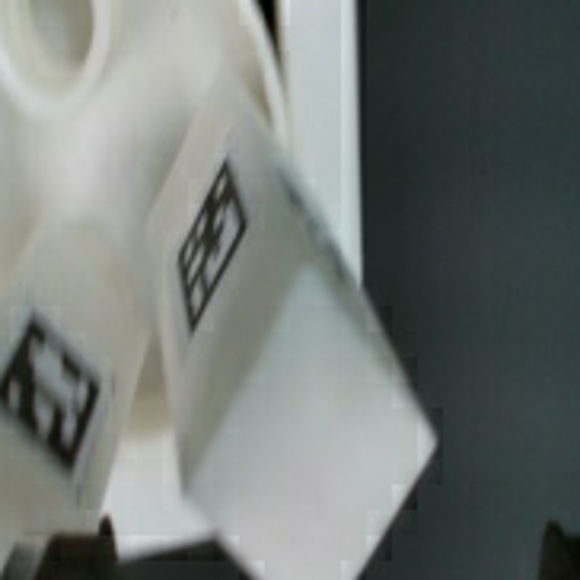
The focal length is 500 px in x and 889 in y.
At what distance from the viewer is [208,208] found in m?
0.123

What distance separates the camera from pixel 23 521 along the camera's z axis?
0.362ft

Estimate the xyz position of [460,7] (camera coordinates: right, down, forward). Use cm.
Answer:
(6.1, -5.7, 18.0)

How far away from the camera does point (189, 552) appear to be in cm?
20.9

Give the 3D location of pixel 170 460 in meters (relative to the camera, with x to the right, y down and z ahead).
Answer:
(-0.040, 0.032, 0.167)

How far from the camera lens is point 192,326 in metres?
0.112

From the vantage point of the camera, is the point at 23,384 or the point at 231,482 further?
the point at 23,384

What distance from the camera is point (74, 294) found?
0.487 ft

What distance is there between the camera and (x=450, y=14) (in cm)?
18.0

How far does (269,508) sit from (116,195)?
100 millimetres

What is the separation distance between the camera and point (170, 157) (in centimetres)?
17.2

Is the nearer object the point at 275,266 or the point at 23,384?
the point at 275,266

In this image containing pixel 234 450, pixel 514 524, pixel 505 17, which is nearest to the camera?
pixel 234 450

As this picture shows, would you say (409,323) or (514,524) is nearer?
(409,323)

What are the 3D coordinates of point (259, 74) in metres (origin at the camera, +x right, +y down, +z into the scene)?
(-0.009, -0.036, 0.151)

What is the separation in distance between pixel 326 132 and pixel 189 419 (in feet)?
0.236

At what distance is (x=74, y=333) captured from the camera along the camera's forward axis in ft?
0.463

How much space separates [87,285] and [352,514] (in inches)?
3.77

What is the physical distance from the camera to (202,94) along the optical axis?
168mm

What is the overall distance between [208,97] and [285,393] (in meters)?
0.067

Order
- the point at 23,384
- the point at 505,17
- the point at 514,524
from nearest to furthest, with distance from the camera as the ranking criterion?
the point at 23,384, the point at 505,17, the point at 514,524

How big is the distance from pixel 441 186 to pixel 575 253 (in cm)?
6.1

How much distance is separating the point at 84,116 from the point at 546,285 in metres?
0.178
